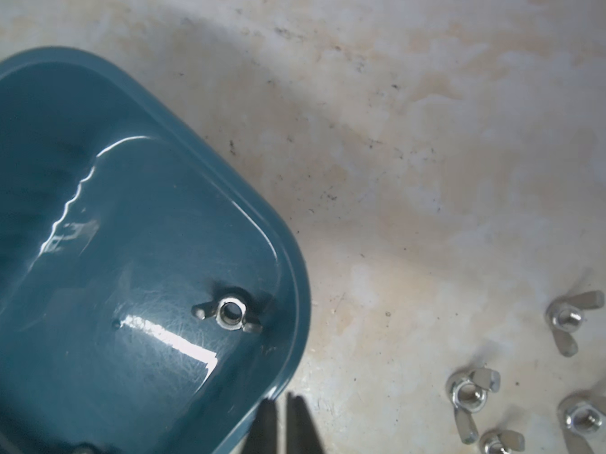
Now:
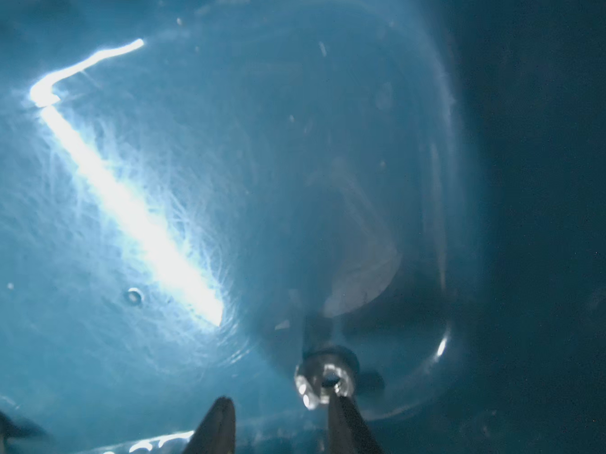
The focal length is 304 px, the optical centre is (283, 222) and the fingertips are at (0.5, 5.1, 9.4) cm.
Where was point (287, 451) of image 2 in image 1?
[236, 369]
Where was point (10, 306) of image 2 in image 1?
[71, 366]
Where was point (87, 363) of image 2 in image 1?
[116, 382]
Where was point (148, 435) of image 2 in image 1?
[168, 418]
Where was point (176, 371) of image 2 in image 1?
[157, 359]
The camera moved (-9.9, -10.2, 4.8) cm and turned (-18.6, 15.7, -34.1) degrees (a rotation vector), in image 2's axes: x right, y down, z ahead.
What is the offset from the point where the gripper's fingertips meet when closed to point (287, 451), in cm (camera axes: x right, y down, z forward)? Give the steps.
Same point in image 1: (236, 369)
Lens distortion: small
Corrected for the turn = (236, 369) rotated by (18.6, -15.7, 34.1) degrees = (106, 199)
Disparity in y = 199 - 451 = -252 px
Pixels from centre = 199 - 222 = -23 px
Depth = (focal length * move down - pixels from centre * move ahead) / disparity = (304 * (-10.2) - (-23) * 4.8) / (-252) = (-3100.8 - (-110.4)) / (-252) = -2990.4 / (-252) = 11.9 cm
Right of the camera: about 0.2 cm
Down from the camera: about 8.4 cm
From the fingertips = (right, down, depth) - fingertips = (0.2, 8.4, 11.9) - (0.5, 5.1, 9.4) = (-0.3, 3.3, 2.5) cm
Would the fingertips close on that exact spot? no
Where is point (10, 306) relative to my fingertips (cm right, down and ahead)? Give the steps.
Same point in image 1: (71, 366)
Lens distortion: small
Corrected for the turn = (71, 366) rotated by (18.6, -15.7, 34.1) degrees = (-104, 84)
Disparity in y = 84 - 306 = -222 px
Pixels from centre = 84 - 222 = -138 px
Depth = (focal length * move down - pixels from centre * move ahead) / disparity = (304 * (-10.2) - (-138) * 4.8) / (-222) = (-3100.8 - (-662.4)) / (-222) = -2438.4 / (-222) = 11.0 cm
Right of the camera: about -9.9 cm
Down from the camera: about 2.8 cm
From the fingertips = (right, down, depth) - fingertips = (-9.9, 2.8, 11.0) - (0.5, 5.1, 9.4) = (-10.4, -2.3, 1.6) cm
Would the fingertips close on that exact spot? no
